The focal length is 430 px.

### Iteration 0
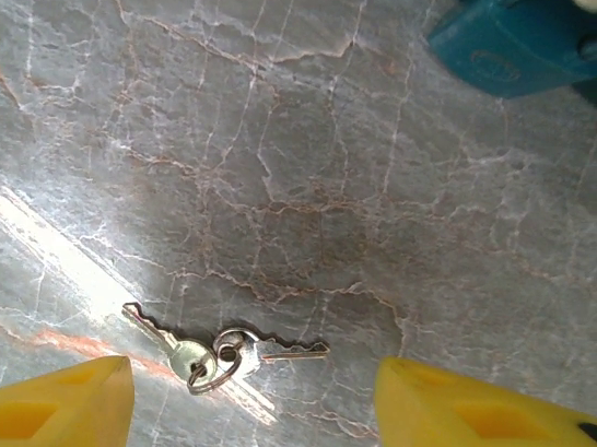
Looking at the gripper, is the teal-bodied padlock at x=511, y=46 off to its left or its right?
right
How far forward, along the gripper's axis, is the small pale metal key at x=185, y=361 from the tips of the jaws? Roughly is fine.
19 mm
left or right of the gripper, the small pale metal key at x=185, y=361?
left

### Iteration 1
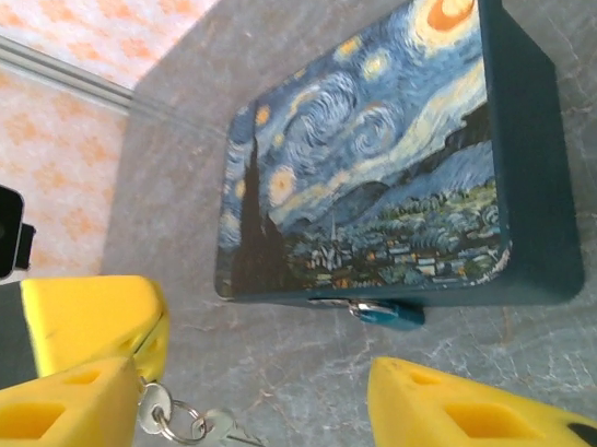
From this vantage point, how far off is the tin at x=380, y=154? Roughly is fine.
183 mm

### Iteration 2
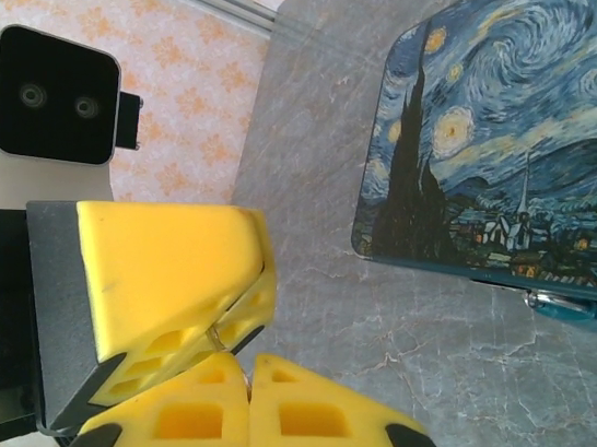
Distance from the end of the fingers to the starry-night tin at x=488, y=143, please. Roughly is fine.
133 mm

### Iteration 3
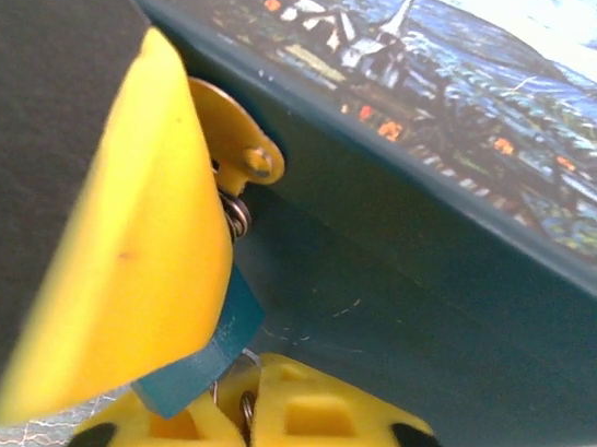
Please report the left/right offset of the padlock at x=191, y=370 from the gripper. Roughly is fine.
10 mm to the left

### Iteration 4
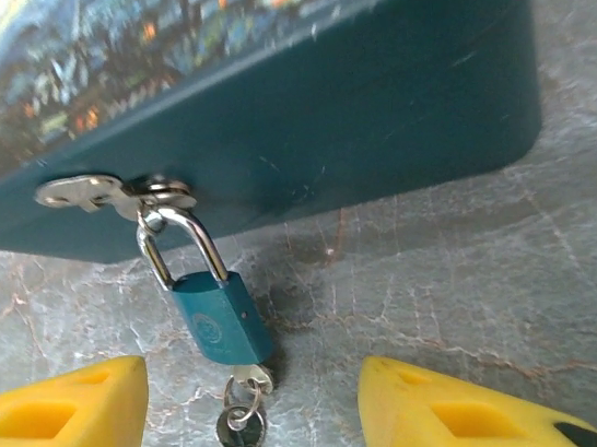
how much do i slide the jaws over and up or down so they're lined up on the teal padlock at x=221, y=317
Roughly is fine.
8 mm to the left / 1 mm up
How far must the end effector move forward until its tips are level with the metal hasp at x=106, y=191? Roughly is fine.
16 mm
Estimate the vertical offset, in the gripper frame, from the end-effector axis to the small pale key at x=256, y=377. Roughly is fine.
25 mm down
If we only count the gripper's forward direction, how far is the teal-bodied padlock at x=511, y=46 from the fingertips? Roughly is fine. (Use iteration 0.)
12 mm
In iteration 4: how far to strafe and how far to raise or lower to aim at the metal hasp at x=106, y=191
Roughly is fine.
32 mm to the left / 37 mm up
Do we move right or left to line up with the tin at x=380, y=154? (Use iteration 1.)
right
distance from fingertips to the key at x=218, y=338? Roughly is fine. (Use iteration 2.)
13 mm
